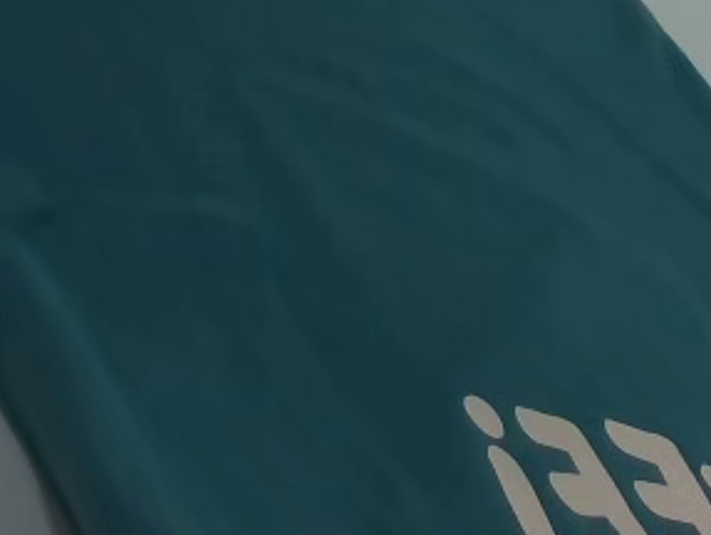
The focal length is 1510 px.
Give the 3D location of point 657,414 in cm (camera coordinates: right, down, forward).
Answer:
(9.0, 4.4, 47.2)

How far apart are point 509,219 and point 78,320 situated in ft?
0.72

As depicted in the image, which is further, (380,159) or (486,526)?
(380,159)

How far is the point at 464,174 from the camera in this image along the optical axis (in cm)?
51.7

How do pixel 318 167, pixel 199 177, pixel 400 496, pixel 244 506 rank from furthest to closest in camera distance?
pixel 318 167, pixel 199 177, pixel 400 496, pixel 244 506

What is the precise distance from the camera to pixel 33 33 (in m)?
0.41

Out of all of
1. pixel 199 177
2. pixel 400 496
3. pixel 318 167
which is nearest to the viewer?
pixel 400 496

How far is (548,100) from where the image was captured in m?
0.63

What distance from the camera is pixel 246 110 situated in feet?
1.48

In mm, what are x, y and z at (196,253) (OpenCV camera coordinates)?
(-39, -3, 375)

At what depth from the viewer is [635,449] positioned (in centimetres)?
44.6

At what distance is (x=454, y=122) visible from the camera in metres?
0.55

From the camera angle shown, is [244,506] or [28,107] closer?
[244,506]

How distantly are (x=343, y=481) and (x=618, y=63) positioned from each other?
1.403ft

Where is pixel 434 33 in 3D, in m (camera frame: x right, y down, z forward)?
(0.031, -0.093, 0.602)

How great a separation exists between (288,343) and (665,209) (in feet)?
0.93

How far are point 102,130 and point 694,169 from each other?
0.36 meters

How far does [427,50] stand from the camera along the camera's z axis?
0.58 m

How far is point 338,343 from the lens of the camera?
15.18 inches

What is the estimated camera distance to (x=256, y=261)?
0.39 metres

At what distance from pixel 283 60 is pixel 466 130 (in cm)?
8.6

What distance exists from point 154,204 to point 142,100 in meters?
0.05
